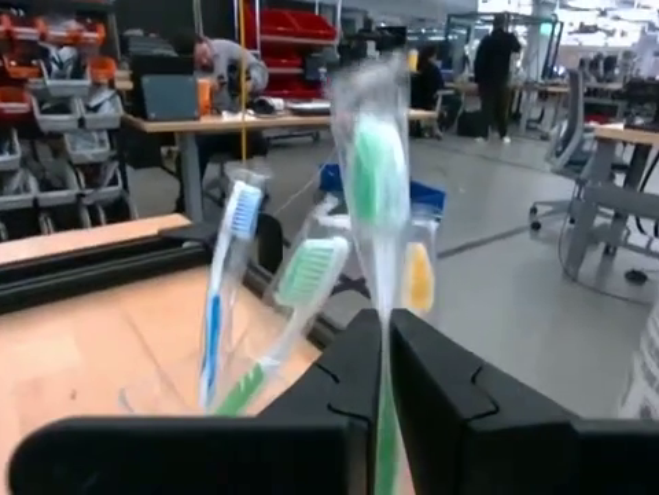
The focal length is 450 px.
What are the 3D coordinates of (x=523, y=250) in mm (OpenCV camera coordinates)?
(1247, 23, 2808)

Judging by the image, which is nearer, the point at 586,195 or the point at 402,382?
the point at 402,382

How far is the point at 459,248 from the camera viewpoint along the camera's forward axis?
2806mm

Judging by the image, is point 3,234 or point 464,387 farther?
point 3,234

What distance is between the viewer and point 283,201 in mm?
3158

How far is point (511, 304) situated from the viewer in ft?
7.168

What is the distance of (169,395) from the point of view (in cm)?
31.4

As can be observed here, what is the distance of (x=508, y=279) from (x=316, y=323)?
7.542 feet

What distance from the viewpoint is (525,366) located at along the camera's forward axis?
5.702ft

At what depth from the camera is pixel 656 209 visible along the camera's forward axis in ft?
6.841

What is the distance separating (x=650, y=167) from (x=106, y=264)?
117.74 inches

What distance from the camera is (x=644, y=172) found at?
2.532 meters

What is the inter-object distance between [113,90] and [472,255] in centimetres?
211.2

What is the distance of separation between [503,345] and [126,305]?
1.758 meters

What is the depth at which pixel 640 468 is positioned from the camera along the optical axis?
3.4 centimetres

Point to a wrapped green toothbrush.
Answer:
(376, 179)

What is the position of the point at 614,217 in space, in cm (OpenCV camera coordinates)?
(161.1, -16.7, 245.1)
